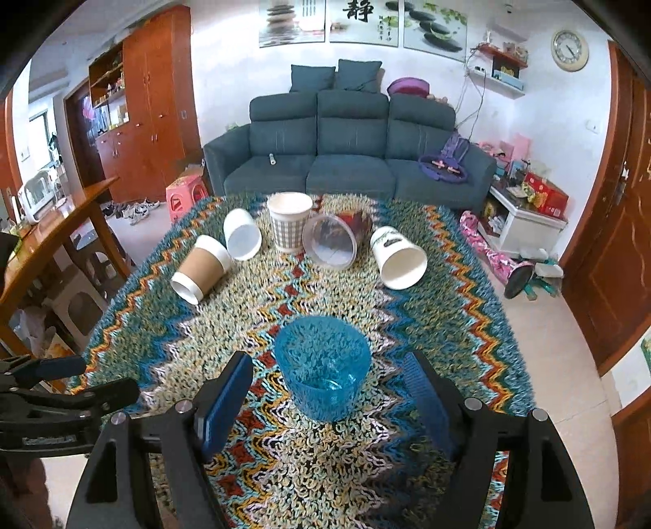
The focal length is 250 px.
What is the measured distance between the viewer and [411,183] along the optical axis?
1443mm

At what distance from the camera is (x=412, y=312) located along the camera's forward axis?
32.7 centimetres

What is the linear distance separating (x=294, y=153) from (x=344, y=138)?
1.405ft

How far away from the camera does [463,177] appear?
1.470 m

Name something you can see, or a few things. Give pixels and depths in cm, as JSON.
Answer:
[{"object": "shaggy zigzag rug", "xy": [366, 468], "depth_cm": 18.7}]

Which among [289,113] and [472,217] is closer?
[472,217]

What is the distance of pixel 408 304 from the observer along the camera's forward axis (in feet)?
1.100

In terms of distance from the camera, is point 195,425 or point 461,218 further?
point 461,218

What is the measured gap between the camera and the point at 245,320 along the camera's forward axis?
31.5 centimetres

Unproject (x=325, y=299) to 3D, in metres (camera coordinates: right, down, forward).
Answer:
(-0.005, 0.016, 0.342)

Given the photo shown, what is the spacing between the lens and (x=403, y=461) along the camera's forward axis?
190 mm

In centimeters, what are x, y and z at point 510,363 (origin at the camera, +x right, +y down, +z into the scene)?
(23.8, 10.1, 25.8)

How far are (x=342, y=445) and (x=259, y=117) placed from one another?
223.6cm

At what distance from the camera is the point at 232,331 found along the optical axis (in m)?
0.301

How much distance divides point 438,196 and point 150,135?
259.8 cm

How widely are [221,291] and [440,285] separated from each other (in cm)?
33.4

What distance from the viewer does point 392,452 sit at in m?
0.198

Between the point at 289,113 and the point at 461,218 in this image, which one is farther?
the point at 289,113
